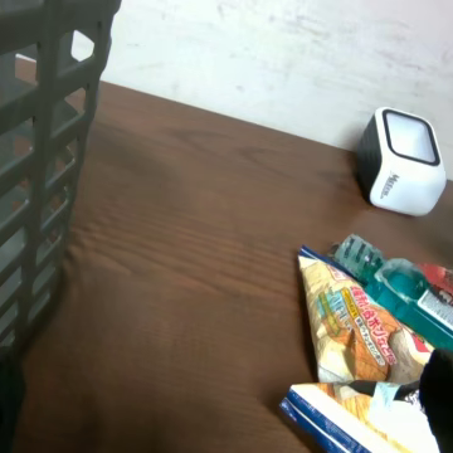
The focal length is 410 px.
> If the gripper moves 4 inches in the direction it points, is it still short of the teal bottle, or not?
yes
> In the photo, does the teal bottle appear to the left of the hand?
no
